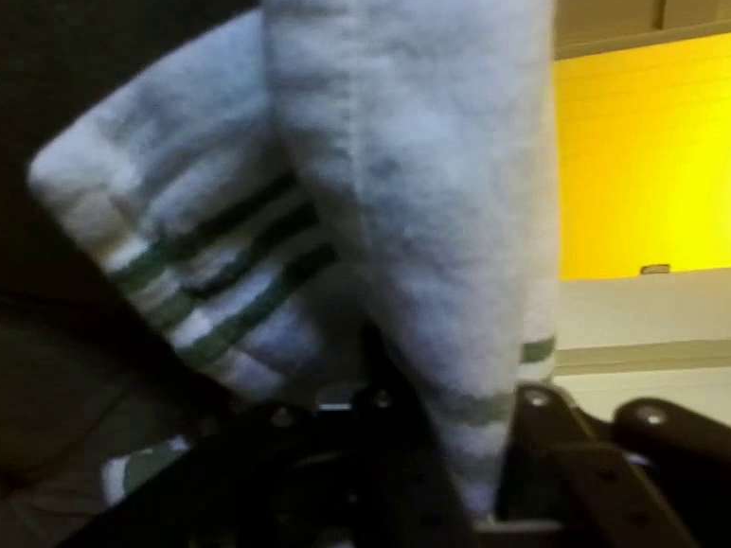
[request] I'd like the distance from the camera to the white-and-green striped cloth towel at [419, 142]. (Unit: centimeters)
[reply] In camera coordinates, the white-and-green striped cloth towel at [419, 142] has a depth of 10.6cm.
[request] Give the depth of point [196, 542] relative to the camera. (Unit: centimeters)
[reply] The depth of point [196, 542] is 9.0cm.
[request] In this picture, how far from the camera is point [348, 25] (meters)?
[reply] The estimated depth of point [348, 25] from the camera is 0.103m.
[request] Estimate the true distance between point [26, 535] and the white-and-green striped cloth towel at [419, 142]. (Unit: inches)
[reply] The segment joining point [26, 535] and the white-and-green striped cloth towel at [419, 142] has a length of 8.9in.
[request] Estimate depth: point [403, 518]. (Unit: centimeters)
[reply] The distance between the lens and point [403, 518] is 8.9cm.
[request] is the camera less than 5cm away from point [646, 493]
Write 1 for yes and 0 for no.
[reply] 0
